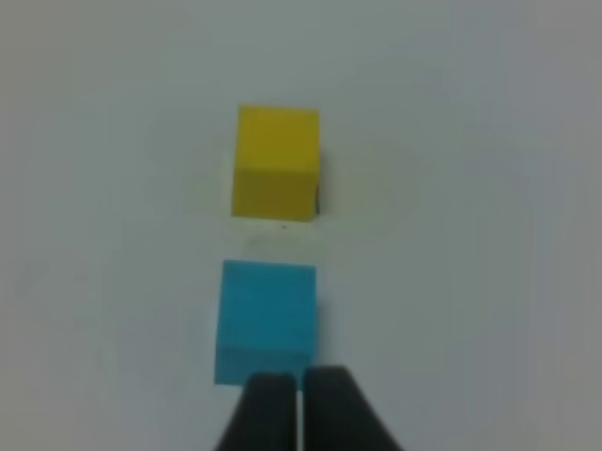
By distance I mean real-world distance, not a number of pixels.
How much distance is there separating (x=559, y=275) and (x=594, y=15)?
0.202 m

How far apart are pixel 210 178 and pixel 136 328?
93 mm

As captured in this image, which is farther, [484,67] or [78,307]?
[484,67]

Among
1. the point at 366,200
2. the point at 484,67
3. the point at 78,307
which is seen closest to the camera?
the point at 78,307

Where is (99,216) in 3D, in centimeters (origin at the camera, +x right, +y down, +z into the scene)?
(-9.8, -0.5, 42.5)

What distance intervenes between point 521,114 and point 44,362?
0.287 m

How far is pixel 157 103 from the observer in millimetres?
472

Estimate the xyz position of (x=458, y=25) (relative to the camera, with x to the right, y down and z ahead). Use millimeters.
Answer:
(95, -121, 535)

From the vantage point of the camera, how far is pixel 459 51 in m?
0.521

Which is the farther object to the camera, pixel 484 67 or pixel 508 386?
pixel 484 67

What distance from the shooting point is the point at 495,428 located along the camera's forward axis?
38.4cm

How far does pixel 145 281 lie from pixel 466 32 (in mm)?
255

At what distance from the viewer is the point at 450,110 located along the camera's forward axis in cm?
49.2

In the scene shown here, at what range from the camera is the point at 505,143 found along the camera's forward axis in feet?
1.580

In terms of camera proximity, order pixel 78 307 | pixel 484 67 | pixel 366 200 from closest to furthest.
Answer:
pixel 78 307
pixel 366 200
pixel 484 67

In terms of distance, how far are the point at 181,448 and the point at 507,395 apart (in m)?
0.143

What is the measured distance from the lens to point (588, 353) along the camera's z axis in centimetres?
41.1

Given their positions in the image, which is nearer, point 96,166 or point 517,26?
point 96,166

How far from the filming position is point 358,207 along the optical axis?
445mm

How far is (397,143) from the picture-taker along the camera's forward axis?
473 mm

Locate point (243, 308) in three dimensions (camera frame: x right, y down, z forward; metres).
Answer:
(-0.023, 0.034, 0.359)

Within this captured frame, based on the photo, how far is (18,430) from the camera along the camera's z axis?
36.0cm

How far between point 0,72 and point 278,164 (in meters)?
0.177
